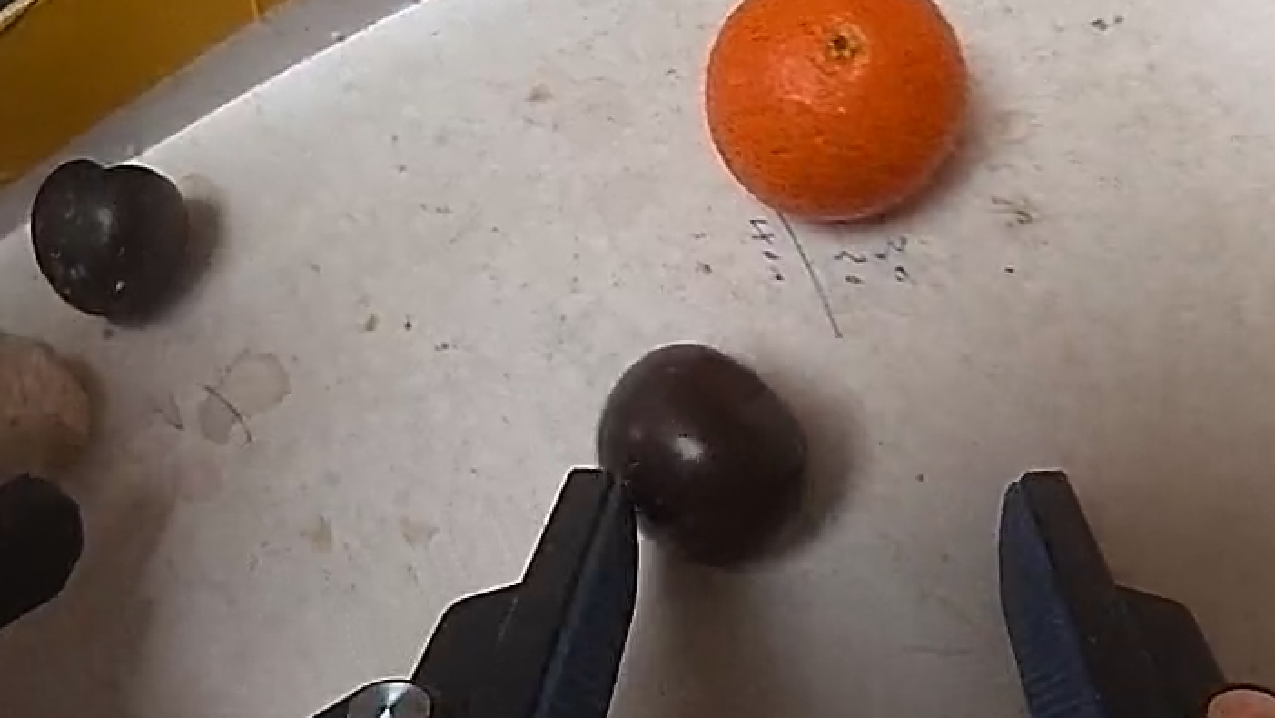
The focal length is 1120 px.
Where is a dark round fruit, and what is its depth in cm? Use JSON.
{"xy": [698, 438], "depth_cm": 12.4}
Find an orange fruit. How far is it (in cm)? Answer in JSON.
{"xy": [838, 77], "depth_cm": 13.9}
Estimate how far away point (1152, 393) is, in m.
0.146
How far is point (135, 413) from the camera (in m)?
0.148
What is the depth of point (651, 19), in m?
0.180
